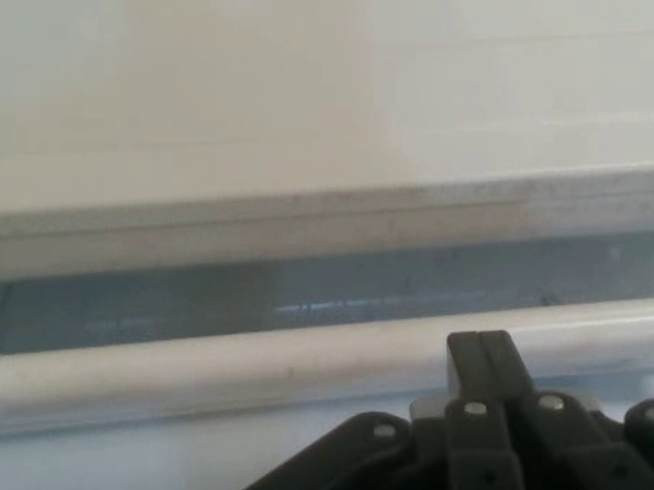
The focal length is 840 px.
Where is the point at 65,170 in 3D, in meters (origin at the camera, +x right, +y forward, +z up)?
(-0.082, 0.267, 0.024)

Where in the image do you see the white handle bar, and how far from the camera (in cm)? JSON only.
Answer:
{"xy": [163, 374], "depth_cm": 25.5}

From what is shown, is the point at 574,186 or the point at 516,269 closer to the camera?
the point at 574,186

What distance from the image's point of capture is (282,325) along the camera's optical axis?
557 millimetres

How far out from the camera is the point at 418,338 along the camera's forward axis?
0.265 metres

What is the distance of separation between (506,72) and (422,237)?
0.064m

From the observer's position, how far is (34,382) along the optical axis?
25.1 centimetres

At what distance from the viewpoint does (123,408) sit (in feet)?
0.852

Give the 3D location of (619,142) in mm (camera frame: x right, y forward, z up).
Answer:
(97, 283, 34)

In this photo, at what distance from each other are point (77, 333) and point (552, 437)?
1.490ft

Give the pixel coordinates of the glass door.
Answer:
(303, 298)

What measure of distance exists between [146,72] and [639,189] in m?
0.171

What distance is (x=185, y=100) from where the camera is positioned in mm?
280

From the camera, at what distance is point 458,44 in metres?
0.296

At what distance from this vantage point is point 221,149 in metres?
0.273

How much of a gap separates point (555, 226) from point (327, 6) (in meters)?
0.113

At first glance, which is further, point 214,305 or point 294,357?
point 214,305

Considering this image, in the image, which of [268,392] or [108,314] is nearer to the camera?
[268,392]

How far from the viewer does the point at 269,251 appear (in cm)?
29.4
